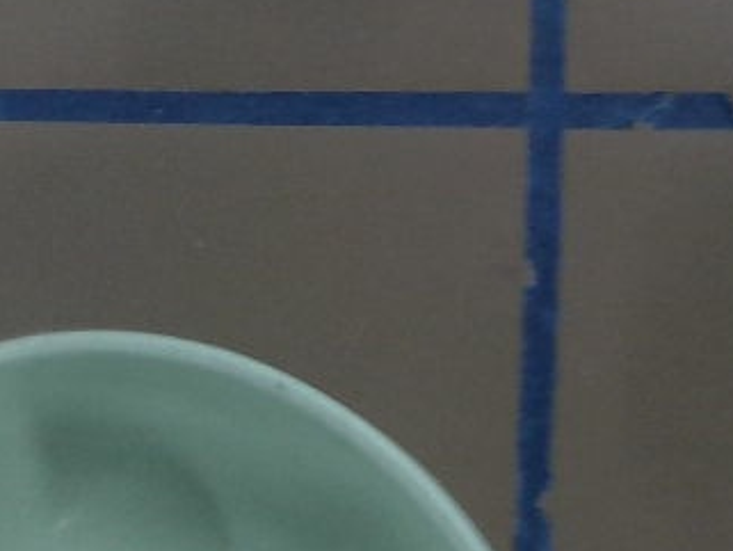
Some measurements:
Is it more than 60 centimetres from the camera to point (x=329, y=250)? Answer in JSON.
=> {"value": false}
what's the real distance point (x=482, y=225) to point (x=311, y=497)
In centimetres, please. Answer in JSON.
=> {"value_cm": 11.6}
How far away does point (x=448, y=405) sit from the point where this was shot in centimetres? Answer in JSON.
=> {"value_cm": 28.8}
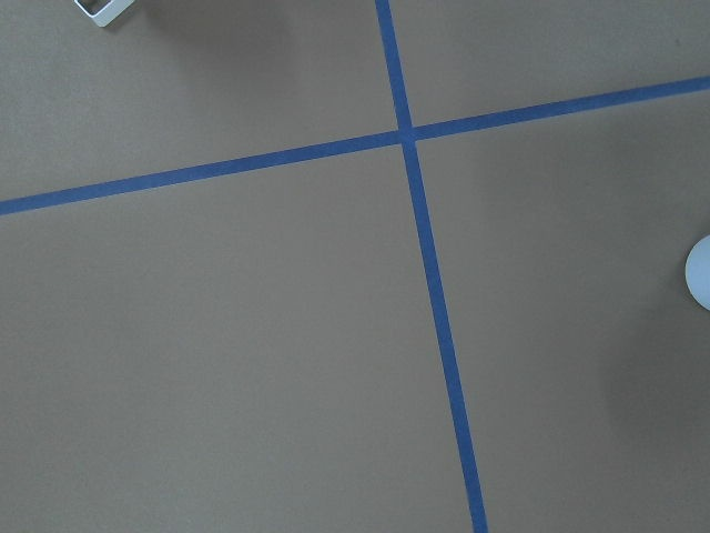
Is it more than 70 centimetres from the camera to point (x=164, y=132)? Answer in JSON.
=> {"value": false}
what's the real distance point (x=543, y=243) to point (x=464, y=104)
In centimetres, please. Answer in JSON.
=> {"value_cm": 11.5}
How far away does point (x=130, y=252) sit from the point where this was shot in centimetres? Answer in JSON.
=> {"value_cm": 37.1}
